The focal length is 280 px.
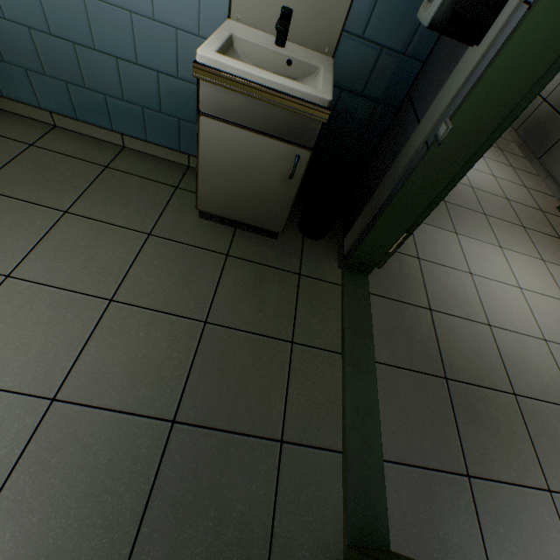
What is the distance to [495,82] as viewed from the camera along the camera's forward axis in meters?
1.06

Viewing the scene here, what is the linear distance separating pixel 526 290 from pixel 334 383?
216 cm

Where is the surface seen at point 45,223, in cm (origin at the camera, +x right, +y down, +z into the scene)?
(-137, -33, 163)

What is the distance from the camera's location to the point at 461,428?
5.18 feet

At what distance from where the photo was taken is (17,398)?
3.77ft

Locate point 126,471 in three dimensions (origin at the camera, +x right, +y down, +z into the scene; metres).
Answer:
(-0.61, 0.76, 1.11)

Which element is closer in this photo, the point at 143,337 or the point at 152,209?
the point at 143,337

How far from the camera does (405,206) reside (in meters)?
1.54

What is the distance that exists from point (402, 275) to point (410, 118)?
3.57ft

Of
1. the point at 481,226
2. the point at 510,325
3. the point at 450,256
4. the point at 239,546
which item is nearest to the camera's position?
the point at 239,546

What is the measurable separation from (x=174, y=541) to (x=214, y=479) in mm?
221

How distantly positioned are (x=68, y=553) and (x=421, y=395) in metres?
1.70

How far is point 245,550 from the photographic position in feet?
3.51

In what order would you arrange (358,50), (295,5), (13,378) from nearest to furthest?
(13,378)
(295,5)
(358,50)

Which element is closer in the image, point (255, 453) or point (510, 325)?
point (255, 453)

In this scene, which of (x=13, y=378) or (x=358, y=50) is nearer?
(x=13, y=378)

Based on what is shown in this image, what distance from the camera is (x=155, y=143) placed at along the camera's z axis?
214 centimetres

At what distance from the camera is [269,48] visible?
1.40 metres

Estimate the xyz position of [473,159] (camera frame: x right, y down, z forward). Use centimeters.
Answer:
(96, -59, 138)

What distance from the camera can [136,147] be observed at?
2164mm

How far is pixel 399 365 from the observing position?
1.71 metres

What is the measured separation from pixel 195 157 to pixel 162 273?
1.06 meters

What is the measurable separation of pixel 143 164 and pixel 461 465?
279 cm
